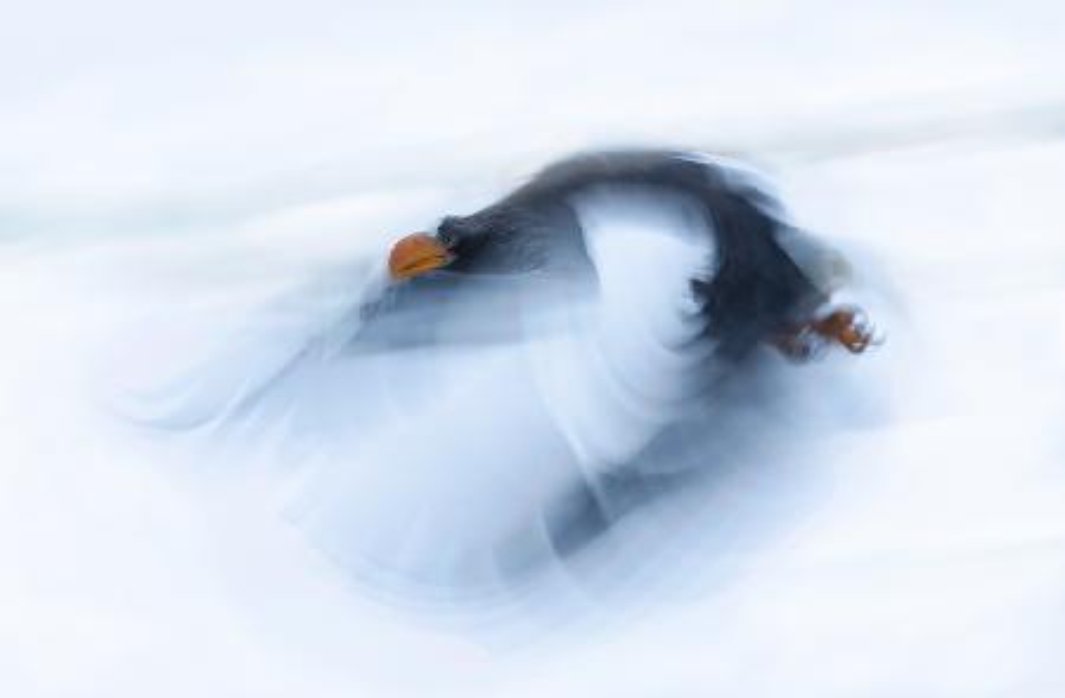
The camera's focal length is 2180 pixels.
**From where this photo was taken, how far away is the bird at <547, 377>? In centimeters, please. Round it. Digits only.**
146

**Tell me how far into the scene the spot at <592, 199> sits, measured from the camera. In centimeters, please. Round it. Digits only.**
149

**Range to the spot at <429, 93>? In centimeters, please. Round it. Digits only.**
156

